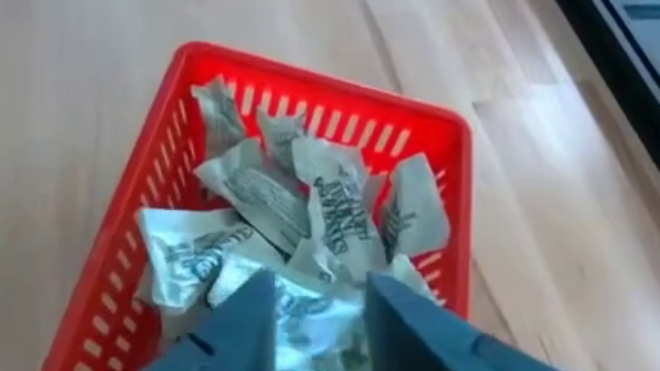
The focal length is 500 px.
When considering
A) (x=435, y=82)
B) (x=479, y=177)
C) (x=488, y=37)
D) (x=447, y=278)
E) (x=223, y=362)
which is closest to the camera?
(x=223, y=362)

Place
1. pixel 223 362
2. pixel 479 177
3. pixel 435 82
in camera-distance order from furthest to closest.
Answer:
pixel 435 82 > pixel 479 177 > pixel 223 362

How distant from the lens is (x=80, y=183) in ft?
0.668

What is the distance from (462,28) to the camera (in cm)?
31.2

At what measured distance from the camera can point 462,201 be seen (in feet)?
0.573

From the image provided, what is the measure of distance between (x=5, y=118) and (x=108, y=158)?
0.049 metres

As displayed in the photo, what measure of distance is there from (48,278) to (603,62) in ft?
1.064

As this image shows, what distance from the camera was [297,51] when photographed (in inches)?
10.66

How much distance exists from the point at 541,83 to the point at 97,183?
0.811 feet

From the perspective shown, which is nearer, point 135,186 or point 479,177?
point 135,186

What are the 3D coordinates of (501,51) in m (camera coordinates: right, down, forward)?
(0.100, -0.079, 0.309)

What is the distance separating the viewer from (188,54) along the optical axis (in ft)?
0.585

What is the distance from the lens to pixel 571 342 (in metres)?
0.224

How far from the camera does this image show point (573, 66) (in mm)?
318

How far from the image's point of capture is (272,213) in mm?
179

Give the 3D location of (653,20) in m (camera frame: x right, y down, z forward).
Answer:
(1.142, -0.583, 1.909)

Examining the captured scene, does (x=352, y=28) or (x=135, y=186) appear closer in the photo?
(x=135, y=186)

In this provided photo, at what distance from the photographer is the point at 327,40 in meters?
0.280

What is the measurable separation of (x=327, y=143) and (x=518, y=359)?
134 mm

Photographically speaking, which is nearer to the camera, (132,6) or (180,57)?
(180,57)

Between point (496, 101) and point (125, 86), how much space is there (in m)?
0.196

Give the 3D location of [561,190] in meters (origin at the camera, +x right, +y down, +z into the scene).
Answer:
(0.117, 0.003, 0.266)
